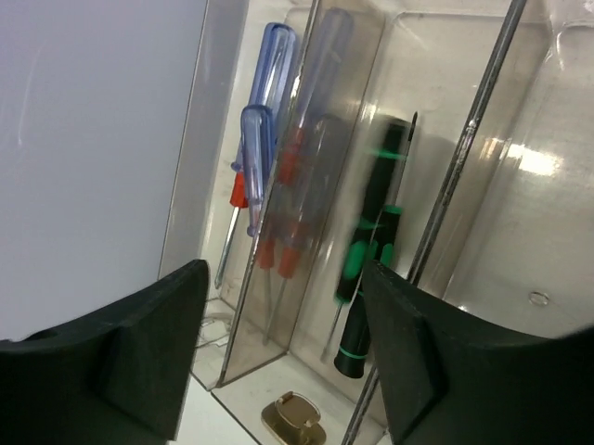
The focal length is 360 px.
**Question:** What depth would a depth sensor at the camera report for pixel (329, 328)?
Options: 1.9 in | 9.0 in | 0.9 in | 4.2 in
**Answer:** 9.0 in

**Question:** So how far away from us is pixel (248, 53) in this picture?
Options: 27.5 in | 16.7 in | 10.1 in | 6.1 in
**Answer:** 10.1 in

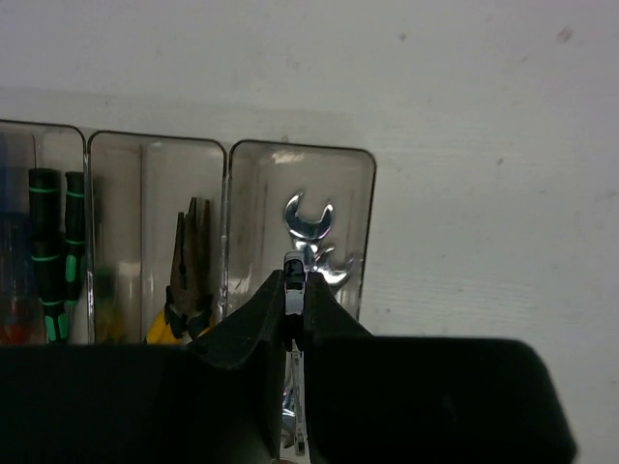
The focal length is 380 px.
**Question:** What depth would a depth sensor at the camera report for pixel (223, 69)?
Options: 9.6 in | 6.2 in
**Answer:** 9.6 in

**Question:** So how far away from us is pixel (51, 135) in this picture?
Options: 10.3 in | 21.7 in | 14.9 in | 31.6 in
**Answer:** 10.3 in

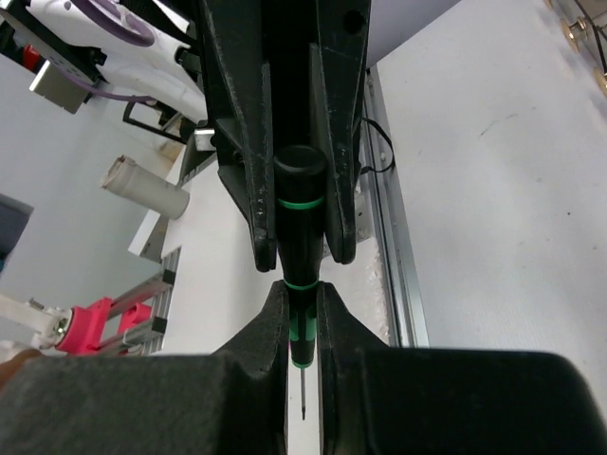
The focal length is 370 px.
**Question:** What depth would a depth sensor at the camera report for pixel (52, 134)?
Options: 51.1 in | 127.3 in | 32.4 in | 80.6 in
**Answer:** 80.6 in

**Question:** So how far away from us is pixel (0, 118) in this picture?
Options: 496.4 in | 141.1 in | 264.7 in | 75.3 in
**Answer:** 75.3 in

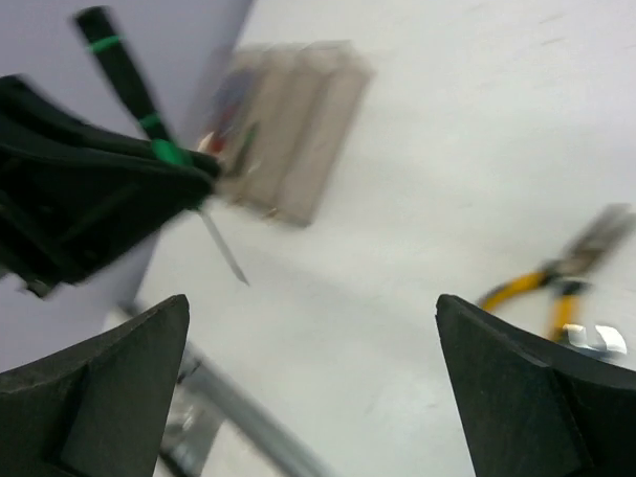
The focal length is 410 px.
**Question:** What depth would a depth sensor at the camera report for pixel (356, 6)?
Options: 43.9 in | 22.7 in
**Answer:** 22.7 in

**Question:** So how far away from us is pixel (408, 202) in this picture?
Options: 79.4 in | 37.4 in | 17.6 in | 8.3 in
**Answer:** 17.6 in

